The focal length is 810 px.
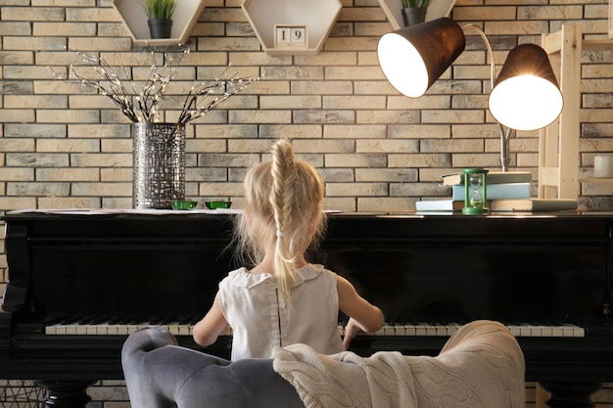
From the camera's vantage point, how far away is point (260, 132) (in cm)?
343

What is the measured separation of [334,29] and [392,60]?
27.9 inches

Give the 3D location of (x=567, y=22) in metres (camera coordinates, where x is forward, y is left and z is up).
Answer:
(3.36, -1.08, 0.75)

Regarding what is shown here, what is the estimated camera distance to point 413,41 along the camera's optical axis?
2523mm

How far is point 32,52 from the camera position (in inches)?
134

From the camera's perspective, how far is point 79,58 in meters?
3.41

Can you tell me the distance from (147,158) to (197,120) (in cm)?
69

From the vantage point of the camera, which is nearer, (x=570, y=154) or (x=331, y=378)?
(x=331, y=378)

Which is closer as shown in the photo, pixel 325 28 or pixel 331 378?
pixel 331 378

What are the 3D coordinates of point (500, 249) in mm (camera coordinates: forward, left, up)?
(2373, -568, -132)

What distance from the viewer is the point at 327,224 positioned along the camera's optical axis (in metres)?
2.34

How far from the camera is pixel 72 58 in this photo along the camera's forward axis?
3414mm

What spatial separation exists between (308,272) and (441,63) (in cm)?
101

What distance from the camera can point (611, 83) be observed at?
3.41 metres

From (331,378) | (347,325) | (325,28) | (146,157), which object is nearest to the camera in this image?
(331,378)

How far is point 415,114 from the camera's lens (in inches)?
134

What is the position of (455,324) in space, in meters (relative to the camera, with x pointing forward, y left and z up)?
(2.32, -0.43, -0.34)

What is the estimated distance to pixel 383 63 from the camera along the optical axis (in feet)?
9.11

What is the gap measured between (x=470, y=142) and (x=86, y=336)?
73.0 inches

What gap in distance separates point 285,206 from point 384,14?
5.84 feet

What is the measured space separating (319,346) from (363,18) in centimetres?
187

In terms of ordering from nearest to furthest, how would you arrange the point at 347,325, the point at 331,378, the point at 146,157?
the point at 331,378, the point at 347,325, the point at 146,157
